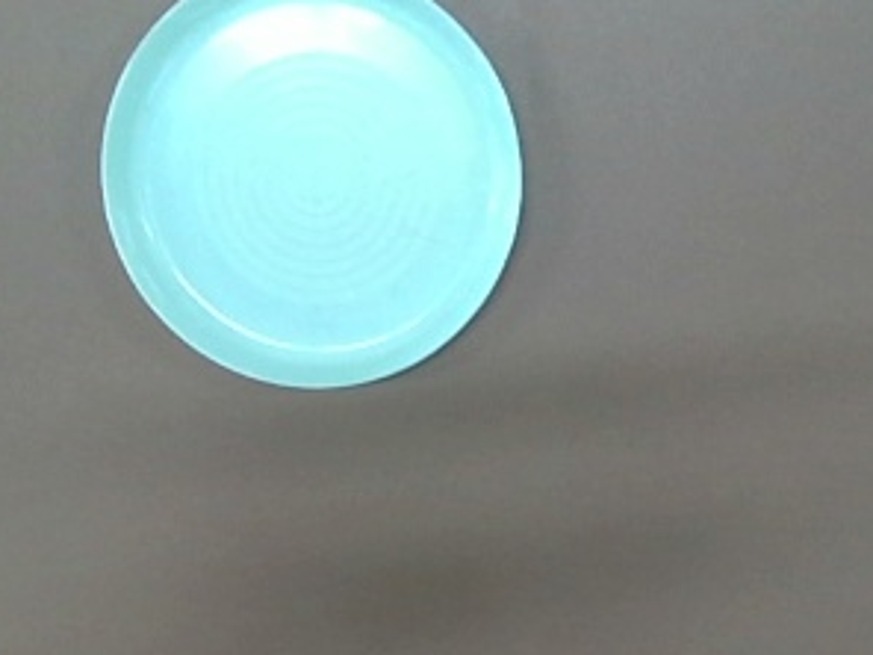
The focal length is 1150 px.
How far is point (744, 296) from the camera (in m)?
0.519
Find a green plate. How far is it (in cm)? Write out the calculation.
Location: (317, 172)
Endpoints: (158, 21), (465, 328)
Size in the image = sqrt((465 - 158)^2 + (328 - 21)^2) = 434 px
Physical size ≈ 18.6 cm
Depth = focal length * physical size / size in the image = 1150 * 18.6 / 434 = 49.3 cm
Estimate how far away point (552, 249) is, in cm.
51.7
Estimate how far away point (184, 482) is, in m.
0.548
